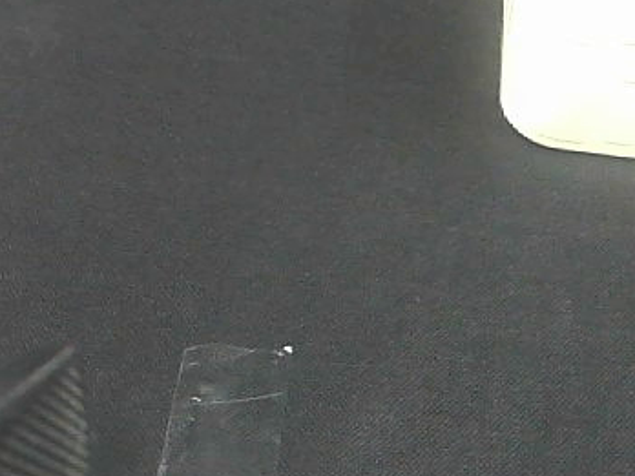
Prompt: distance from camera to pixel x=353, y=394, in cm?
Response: The depth is 38 cm.

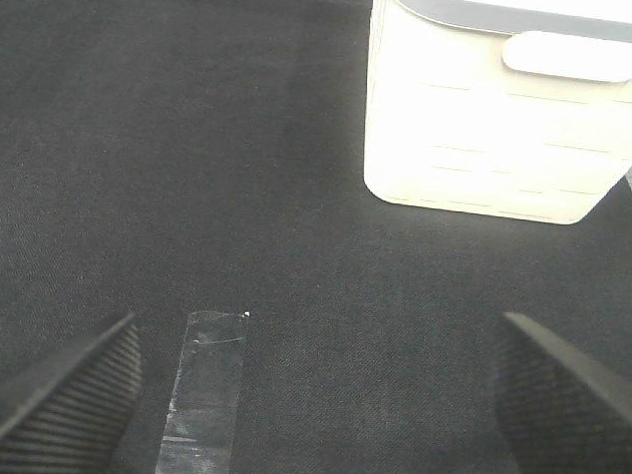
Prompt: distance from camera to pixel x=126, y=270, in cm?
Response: The depth is 40 cm.

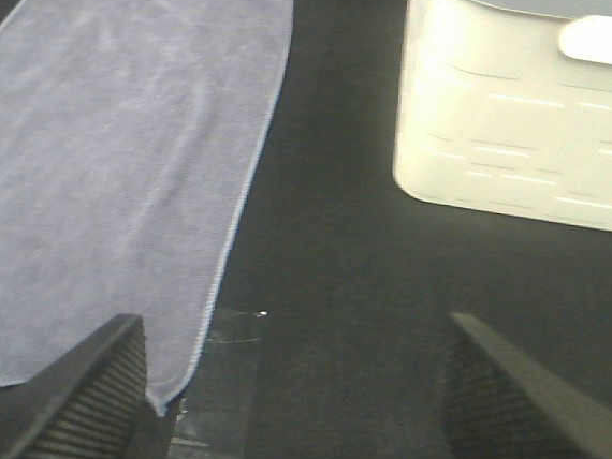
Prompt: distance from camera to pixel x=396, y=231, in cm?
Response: The depth is 44 cm.

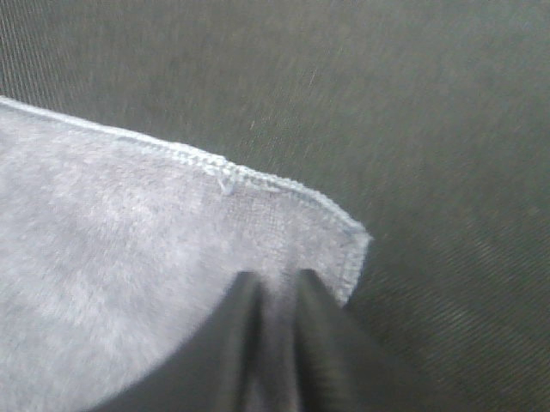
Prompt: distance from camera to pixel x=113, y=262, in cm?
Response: The depth is 14 cm.

